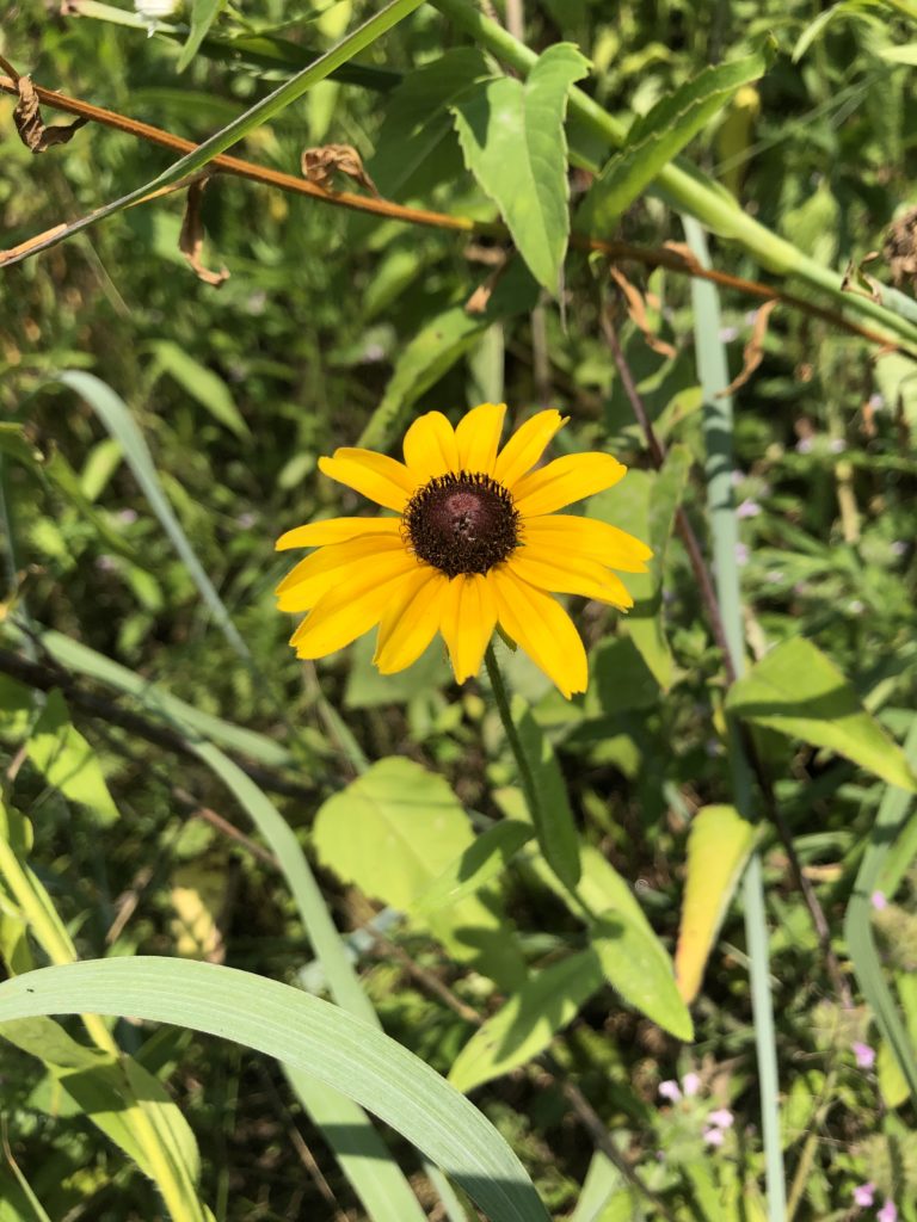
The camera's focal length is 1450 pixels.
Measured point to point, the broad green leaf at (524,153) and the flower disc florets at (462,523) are 2.5 inches apart.
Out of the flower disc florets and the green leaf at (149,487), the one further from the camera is the green leaf.
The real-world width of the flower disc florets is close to 0.7 inches.
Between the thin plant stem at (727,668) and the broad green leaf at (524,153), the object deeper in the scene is the thin plant stem.
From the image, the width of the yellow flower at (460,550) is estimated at 2.2 inches.
